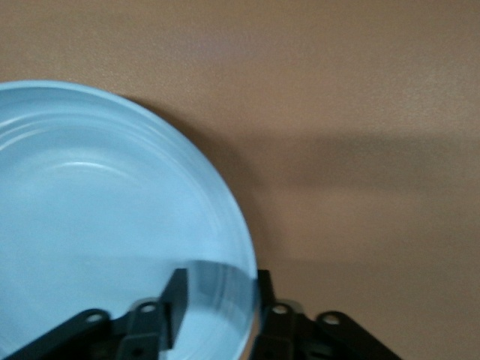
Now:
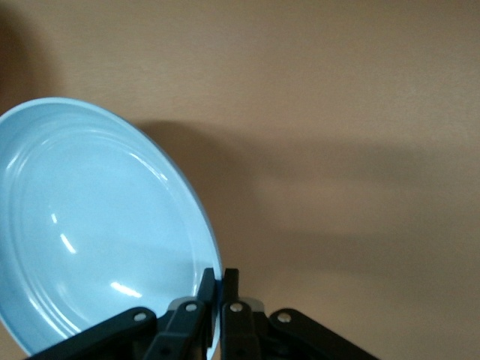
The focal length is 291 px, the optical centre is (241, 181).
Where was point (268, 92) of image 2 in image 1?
[217, 91]
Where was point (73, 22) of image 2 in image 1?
out of view
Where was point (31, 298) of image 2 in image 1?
out of view
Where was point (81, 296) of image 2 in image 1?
out of view
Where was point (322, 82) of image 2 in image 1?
[297, 74]
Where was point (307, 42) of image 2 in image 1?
[272, 14]
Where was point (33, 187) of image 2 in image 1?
out of view
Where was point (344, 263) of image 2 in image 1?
hidden
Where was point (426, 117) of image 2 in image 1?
[453, 121]
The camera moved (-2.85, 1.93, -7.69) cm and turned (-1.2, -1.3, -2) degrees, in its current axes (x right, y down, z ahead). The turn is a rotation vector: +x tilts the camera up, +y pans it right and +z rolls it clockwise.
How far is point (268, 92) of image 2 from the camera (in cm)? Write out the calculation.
Match in image 1: (217, 91)
Lens distortion: small
With the camera's turn undone = (217, 91) rotated by (1.2, 1.3, 2) degrees = (227, 84)
Shift in x = 227 − 268 = -41 px
Pixels from centre = 227 − 241 = -14 px
Depth = (focal length × move right − pixels from centre × move ahead) / shift = (291 × (-2.85) − (-14) × (-7.69)) / (-41) = (-829.35 − 107.66) / (-41) = -937.01 / (-41) = 22.9 cm
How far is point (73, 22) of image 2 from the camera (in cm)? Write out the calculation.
Match in image 1: out of view, so can't triangulate
Depth by eye ≈ 22.6 cm
